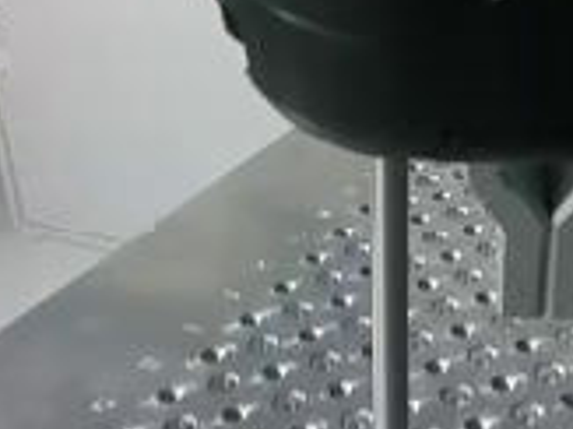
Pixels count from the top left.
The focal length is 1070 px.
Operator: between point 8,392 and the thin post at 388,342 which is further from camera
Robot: point 8,392
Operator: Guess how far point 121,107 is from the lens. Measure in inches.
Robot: 63.1 inches
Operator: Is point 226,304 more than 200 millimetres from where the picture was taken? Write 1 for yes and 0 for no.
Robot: 1
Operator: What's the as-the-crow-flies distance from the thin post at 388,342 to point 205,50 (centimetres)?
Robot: 128.2 centimetres
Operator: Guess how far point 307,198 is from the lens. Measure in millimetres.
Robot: 397 millimetres
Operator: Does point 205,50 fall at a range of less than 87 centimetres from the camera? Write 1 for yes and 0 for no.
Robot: 0
